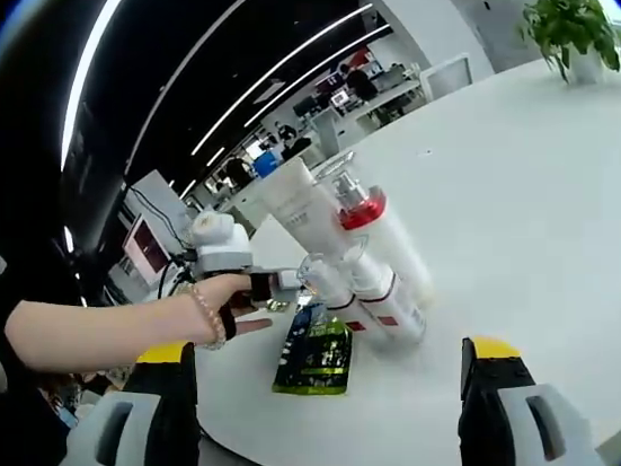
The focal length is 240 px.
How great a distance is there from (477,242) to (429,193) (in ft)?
0.527

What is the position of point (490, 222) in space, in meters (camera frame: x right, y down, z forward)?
(0.219, -0.014, 0.230)

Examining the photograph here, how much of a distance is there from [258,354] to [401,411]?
0.831 feet

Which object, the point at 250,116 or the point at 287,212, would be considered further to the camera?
the point at 250,116

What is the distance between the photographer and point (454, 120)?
0.539 metres

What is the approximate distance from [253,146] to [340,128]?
3.649 m

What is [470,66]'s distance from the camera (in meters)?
0.846

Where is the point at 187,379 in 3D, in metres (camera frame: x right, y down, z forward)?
(-0.046, 0.052, 0.066)

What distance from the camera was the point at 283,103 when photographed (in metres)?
5.115

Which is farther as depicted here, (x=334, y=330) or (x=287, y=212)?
(x=334, y=330)

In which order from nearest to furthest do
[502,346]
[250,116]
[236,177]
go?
[502,346] → [236,177] → [250,116]

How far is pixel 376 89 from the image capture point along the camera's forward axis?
10.904ft

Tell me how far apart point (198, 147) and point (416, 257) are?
18.951ft

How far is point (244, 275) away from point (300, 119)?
18.485 feet

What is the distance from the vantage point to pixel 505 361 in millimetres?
61

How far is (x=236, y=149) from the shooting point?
5.300 m

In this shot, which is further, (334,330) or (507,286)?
(334,330)

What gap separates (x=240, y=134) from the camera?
5.264 meters

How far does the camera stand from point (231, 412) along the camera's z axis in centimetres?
26.7

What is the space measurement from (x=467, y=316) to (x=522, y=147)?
0.329m

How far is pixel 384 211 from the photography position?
179mm

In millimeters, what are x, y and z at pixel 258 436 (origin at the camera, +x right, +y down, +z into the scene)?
(-69, 246, 208)

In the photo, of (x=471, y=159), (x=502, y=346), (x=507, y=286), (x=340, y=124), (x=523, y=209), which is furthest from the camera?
(x=340, y=124)
